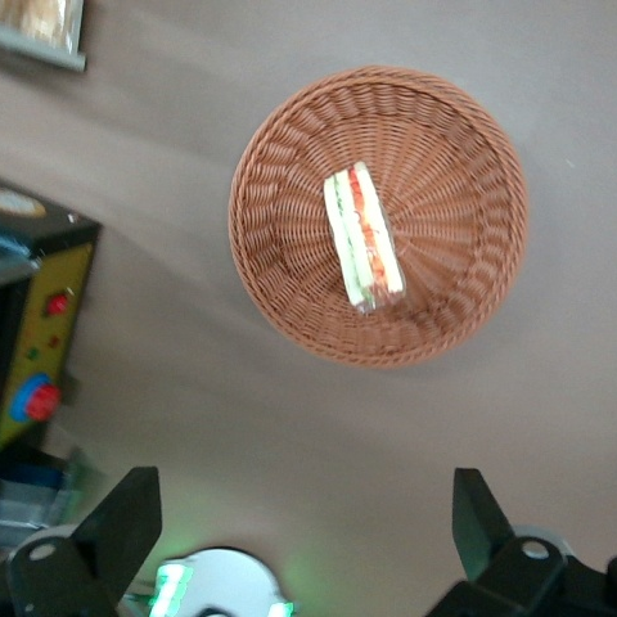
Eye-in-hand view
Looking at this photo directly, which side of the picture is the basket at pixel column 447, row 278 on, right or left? Right.
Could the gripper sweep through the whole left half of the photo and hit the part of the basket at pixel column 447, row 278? No.
